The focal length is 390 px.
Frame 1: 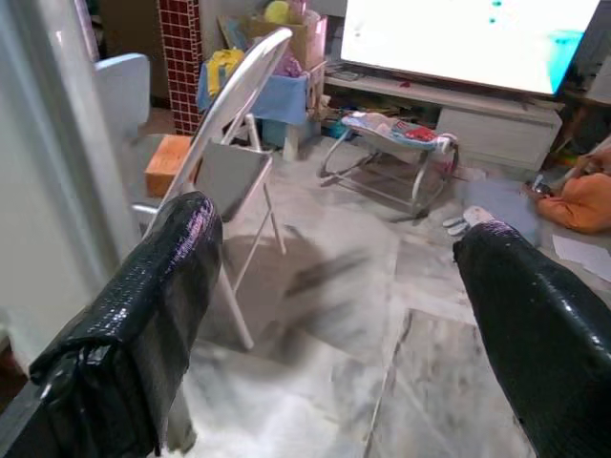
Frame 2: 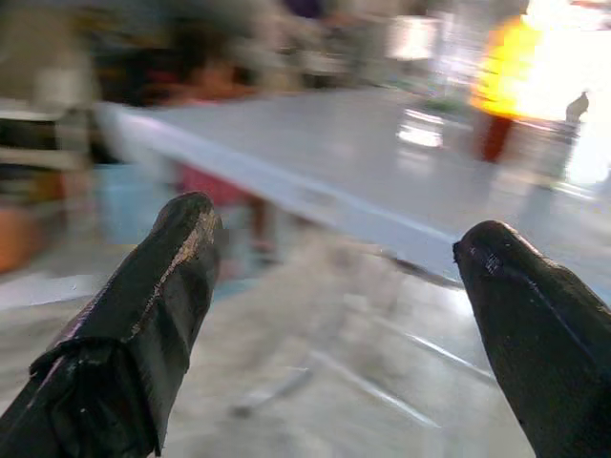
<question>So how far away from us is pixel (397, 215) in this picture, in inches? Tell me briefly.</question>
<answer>Looks like 14.1 inches.</answer>
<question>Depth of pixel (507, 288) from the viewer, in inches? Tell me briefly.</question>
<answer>3.1 inches from the camera.</answer>
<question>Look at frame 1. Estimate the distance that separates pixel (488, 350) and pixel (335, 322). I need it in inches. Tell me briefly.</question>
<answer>Close to 42.1 inches.</answer>
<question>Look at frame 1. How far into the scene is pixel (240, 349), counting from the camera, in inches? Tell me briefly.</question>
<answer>40.4 inches or so.</answer>
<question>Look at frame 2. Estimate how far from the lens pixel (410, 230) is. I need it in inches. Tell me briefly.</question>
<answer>Somewhere near 13.8 inches.</answer>
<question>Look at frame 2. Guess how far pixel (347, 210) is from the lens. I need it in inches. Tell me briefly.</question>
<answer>It's about 15.4 inches away.</answer>
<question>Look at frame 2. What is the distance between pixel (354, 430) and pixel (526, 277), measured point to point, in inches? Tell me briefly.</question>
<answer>My estimate is 37.1 inches.</answer>
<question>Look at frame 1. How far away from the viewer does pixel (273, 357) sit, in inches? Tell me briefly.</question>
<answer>The camera is 40.0 inches from pixel (273, 357).</answer>
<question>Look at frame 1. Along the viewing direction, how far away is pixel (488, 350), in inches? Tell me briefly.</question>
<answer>Approximately 3.6 inches.</answer>
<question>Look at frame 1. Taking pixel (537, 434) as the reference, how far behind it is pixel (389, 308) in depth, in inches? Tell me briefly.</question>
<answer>By about 43.7 inches.</answer>
